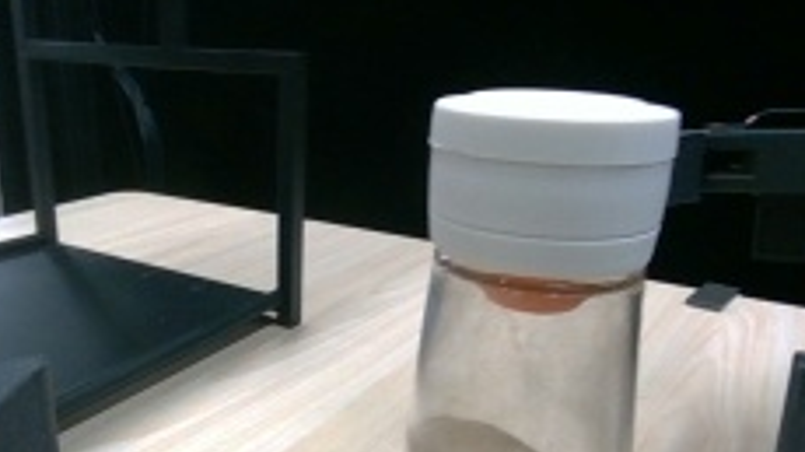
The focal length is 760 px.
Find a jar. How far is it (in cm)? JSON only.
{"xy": [526, 362], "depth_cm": 17.1}
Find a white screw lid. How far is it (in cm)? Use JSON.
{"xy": [554, 169], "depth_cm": 15.2}
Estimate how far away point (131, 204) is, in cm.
64.2
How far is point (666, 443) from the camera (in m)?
0.300
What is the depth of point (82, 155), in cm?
138.5
